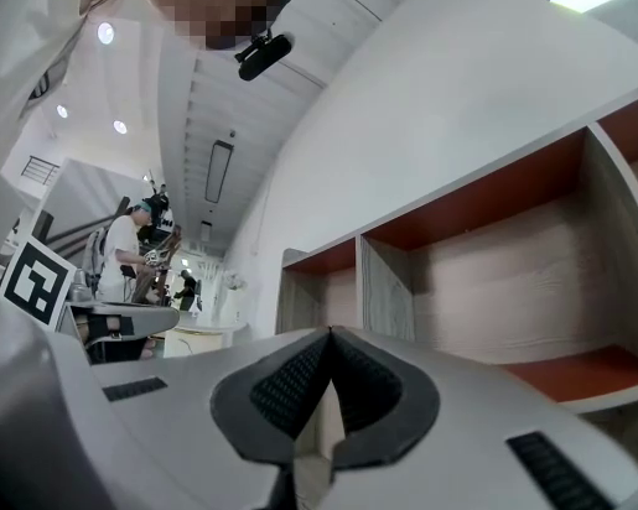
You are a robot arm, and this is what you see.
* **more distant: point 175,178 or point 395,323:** Point 175,178
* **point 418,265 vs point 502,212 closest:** Point 502,212
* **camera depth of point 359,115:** 63.5 cm
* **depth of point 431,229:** 25.1 cm
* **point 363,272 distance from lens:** 26.2 cm
